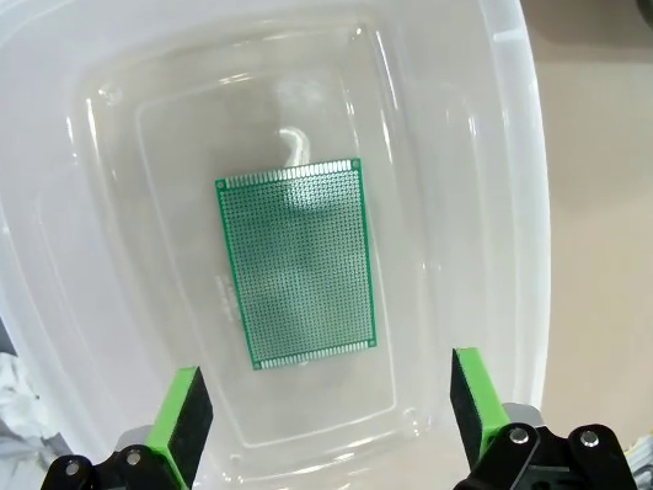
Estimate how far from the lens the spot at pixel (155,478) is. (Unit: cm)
8.7 cm
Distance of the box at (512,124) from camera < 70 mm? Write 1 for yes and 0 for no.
0
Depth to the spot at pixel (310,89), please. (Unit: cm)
23.0 cm
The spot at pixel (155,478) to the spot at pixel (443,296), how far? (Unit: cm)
22.5 cm
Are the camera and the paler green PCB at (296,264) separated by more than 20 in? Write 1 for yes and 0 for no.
0
